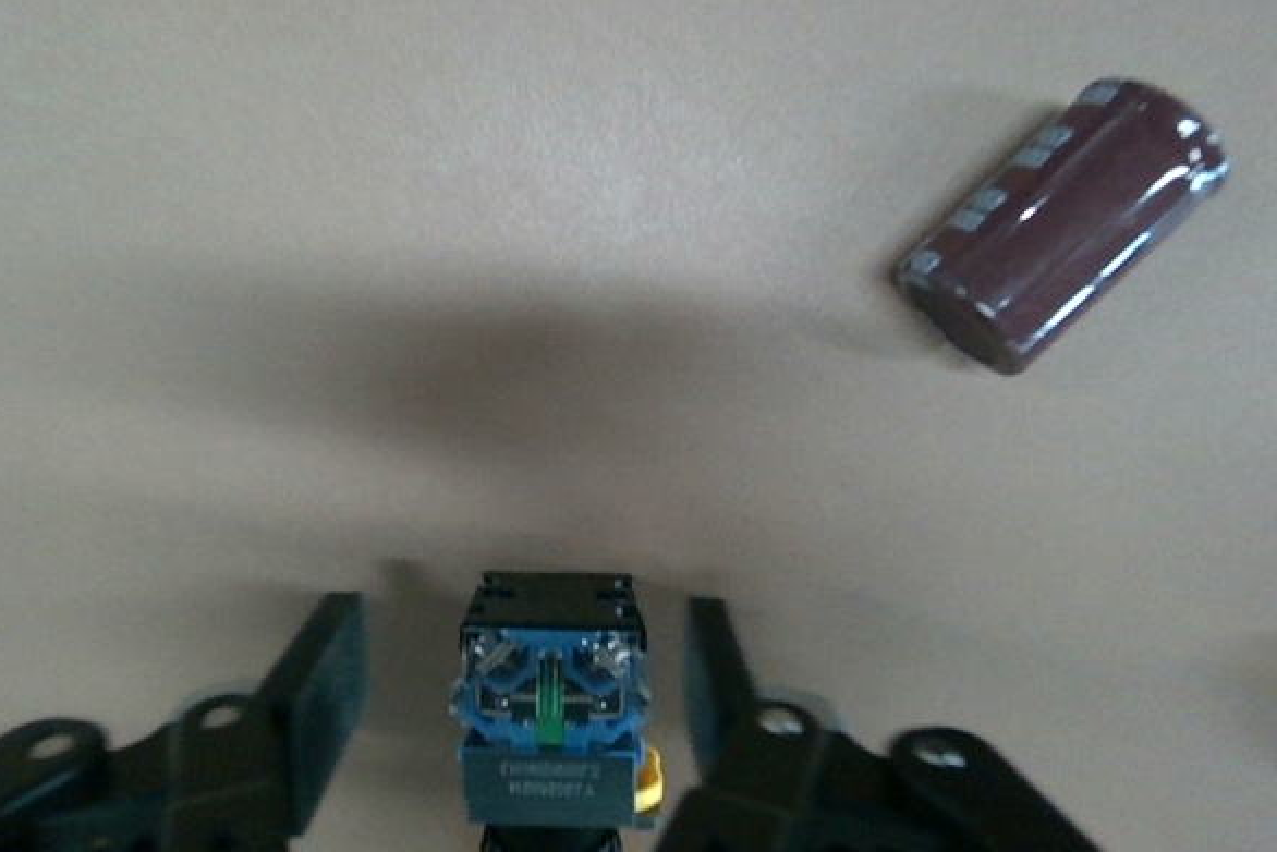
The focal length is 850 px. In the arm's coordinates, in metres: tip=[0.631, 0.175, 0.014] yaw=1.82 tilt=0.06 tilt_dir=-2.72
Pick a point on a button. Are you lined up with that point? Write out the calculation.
Button: pixel (545, 709)
Where the gripper would land: (529, 639)
Gap right in the picture ≈ 0.004 m
Gap up in the picture ≈ -0.008 m
Picture right, in the arm's axes = (cos(yaw), sin(yaw)) = (cos(1.82), sin(1.82)) = (-0.247, 0.969)
Picture up, in the arm's axes = (-sin(yaw), cos(yaw)) = (-0.969, -0.247)
Move = gap right · picture right + gap up · picture up = 0.004 · (-0.247, 0.969) + (-0.008) · (-0.969, -0.247) = (0.007, 0.006) m
New position = tip + move = (0.631, 0.175) + (0.007, 0.006) = (0.638, 0.181) m
Distance to move = √(0.007² + 0.006²) = 0.009 m
Lined up (within 0.02 m)? 0.009 < 0.02, so yes
